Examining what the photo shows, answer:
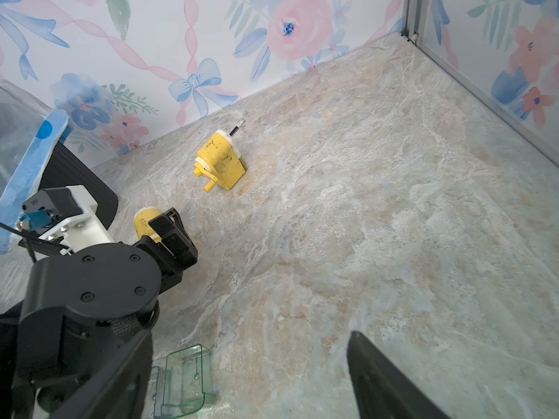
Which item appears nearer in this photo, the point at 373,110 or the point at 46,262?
the point at 46,262

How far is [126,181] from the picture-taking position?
22.44 inches

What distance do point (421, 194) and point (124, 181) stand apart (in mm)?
640

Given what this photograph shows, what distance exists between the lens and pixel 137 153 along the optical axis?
626 millimetres

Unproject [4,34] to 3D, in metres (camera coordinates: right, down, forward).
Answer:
(-0.594, -0.355, 0.441)

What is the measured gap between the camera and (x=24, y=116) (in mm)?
329

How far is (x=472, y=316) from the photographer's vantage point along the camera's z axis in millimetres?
250

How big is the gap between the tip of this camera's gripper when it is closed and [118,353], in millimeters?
49

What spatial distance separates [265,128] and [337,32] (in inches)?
10.89

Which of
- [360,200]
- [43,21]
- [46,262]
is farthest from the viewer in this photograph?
[43,21]

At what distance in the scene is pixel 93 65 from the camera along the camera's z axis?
514mm

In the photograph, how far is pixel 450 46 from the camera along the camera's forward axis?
486mm

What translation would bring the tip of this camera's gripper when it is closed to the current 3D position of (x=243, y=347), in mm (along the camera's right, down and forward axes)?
(-36, 109, 193)

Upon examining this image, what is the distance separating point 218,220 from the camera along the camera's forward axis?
40.8cm

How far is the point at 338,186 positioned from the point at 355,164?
0.149ft

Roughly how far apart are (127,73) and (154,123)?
12.9 cm

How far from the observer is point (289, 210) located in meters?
0.377

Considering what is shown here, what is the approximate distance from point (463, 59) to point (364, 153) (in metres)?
0.266

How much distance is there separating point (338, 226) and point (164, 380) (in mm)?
300

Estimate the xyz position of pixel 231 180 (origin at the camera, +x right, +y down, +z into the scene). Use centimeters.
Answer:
(-9.1, -5.1, 43.1)

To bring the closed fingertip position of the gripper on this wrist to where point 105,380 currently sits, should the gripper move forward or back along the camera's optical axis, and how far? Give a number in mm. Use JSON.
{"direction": "back", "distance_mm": 31}

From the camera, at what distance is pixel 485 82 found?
16.99 inches

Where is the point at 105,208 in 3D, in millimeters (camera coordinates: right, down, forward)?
(-392, -2, 486)

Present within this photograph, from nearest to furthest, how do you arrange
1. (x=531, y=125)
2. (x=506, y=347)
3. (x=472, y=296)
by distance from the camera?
(x=506, y=347), (x=472, y=296), (x=531, y=125)

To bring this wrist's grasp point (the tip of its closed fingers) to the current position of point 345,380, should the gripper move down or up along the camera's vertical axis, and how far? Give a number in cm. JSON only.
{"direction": "down", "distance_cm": 11.1}

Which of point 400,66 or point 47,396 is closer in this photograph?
point 47,396
